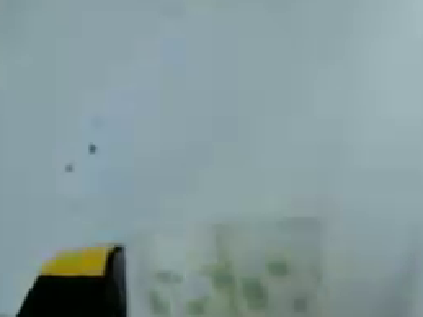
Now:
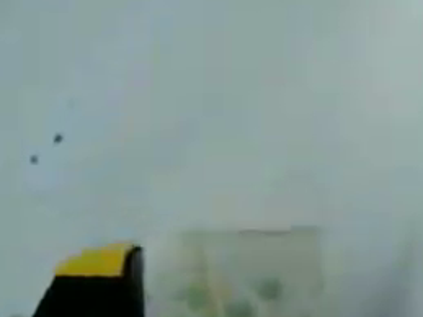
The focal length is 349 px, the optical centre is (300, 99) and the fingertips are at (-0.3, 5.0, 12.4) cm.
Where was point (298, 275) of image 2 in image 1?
[302, 258]
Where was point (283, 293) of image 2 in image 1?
[290, 272]
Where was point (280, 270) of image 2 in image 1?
[287, 253]
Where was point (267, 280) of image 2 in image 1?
[276, 261]
